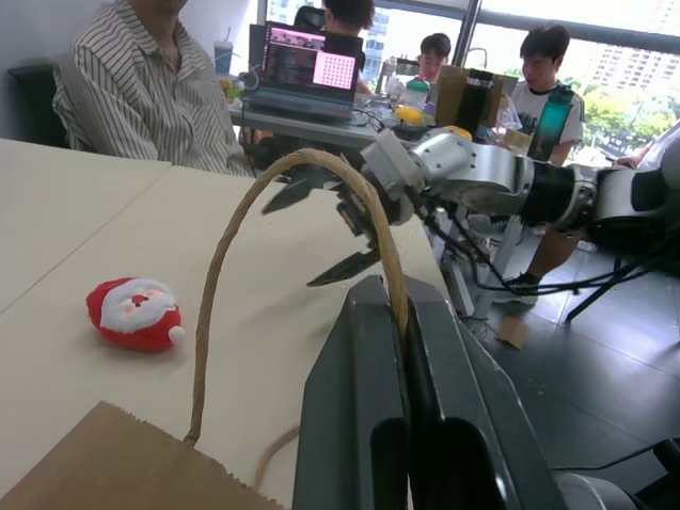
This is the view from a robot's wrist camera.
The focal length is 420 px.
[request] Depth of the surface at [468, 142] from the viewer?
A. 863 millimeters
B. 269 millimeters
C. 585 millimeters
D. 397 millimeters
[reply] D.
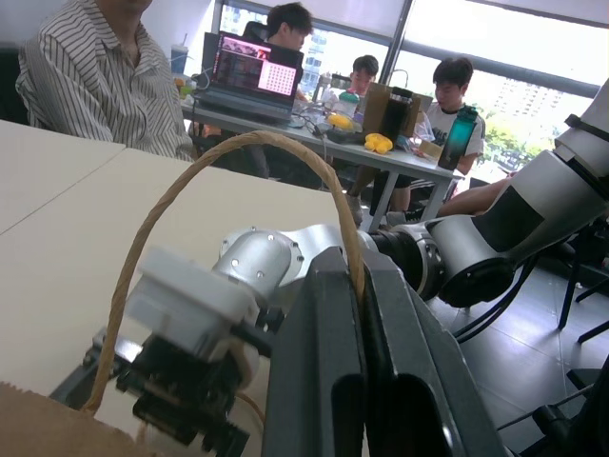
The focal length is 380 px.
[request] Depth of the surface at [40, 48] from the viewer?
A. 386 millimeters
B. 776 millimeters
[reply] B.
